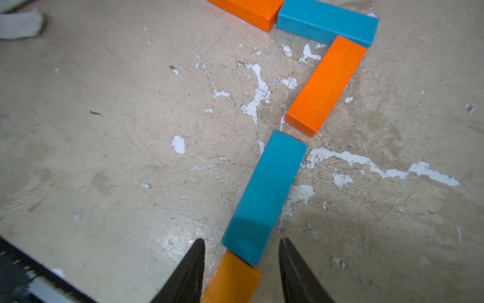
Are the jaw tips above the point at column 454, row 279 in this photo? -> yes
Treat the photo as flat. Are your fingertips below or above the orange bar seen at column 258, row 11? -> below
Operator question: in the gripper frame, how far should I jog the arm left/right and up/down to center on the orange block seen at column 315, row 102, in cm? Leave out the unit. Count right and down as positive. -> (+6.1, -5.9)
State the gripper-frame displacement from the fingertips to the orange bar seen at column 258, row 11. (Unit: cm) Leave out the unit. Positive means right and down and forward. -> (+1.6, -12.8, +14.6)
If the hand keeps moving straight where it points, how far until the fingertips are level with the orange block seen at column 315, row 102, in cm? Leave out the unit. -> 8.1
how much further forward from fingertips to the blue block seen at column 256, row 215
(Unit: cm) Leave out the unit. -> 2.8
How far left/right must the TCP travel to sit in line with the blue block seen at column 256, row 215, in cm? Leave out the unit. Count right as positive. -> +1.1
